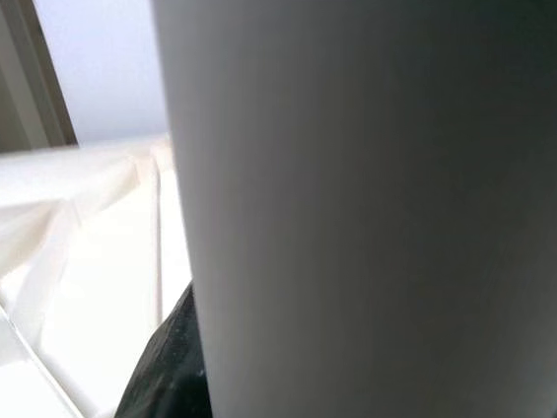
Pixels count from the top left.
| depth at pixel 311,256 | 5.1 centimeters |
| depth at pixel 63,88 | 50.2 centimeters |
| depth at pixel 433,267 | 5.0 centimeters |
